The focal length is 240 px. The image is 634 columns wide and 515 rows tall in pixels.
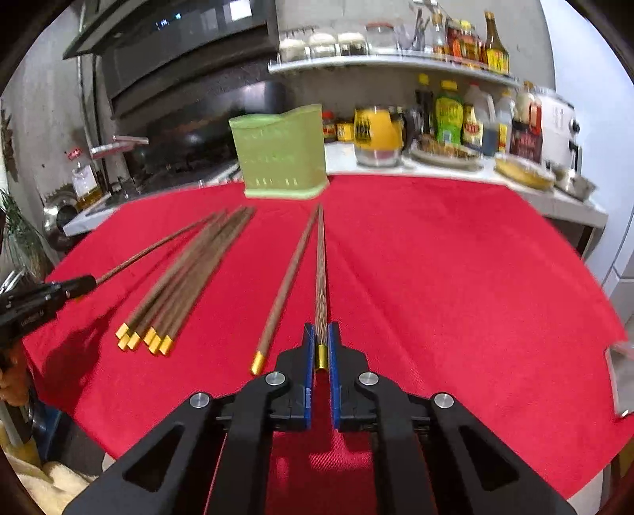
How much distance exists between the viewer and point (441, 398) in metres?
0.063

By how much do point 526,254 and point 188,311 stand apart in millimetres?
365

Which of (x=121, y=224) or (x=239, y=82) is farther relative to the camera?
(x=239, y=82)

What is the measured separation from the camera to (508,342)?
5.47 inches

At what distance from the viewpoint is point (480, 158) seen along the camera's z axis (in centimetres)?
46.6

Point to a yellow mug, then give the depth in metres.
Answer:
[377,135], 0.416 metres

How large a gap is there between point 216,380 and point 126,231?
0.425 metres

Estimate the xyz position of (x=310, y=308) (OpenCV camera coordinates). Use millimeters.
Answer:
(-7, 30, 191)

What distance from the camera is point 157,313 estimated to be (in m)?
0.193

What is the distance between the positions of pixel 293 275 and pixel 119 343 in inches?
7.29

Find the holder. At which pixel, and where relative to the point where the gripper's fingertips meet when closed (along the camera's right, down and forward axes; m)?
(279,153), offset (-0.060, -0.211, 0.201)

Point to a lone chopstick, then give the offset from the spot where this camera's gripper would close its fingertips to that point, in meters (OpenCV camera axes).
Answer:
[287, 285], offset (-0.029, -0.023, 0.082)

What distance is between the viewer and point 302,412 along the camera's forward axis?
0.208 feet

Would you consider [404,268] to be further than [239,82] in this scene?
No

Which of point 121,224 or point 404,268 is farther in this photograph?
point 121,224

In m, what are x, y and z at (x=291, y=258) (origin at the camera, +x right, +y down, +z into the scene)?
(-0.028, -0.012, 0.243)

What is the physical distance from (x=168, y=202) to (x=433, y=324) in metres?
0.548

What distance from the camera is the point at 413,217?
0.287 metres

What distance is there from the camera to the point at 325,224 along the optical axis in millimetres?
294

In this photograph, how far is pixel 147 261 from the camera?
0.276 m
